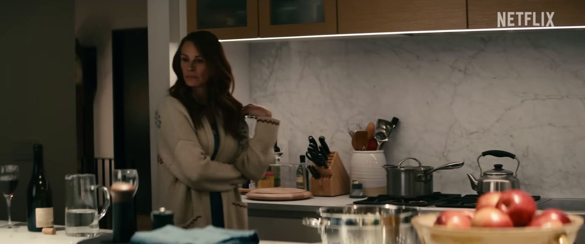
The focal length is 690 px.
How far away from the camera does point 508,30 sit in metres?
3.27

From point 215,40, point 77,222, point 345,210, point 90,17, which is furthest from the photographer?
point 90,17

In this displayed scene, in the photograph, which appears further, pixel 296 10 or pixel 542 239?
pixel 296 10

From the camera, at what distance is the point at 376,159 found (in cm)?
359

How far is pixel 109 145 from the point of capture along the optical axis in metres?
3.56

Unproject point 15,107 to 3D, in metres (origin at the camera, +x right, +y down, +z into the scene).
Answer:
(-1.52, -0.08, 3.80)

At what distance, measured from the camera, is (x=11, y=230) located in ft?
7.95

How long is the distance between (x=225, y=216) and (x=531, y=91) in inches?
65.7

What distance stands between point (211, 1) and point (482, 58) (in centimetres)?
143

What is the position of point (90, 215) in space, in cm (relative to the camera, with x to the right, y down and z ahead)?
(-63, 29, 217)

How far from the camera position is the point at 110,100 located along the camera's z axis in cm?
354

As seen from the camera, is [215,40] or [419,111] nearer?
[215,40]

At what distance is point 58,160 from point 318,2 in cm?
162

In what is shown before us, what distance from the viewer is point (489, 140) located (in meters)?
3.54

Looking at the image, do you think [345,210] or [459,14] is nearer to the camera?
[345,210]

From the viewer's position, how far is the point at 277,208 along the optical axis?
3.35 meters

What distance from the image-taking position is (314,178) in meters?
3.62

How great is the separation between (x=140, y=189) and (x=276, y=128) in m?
1.01

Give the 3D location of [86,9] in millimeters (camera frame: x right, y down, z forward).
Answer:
(-1057, -576, 3559)

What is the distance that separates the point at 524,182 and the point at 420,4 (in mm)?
1050

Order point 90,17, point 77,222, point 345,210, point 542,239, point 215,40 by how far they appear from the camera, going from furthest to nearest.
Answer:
point 90,17
point 215,40
point 77,222
point 345,210
point 542,239

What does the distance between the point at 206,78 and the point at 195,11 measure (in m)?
0.77

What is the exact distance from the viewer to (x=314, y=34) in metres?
3.38
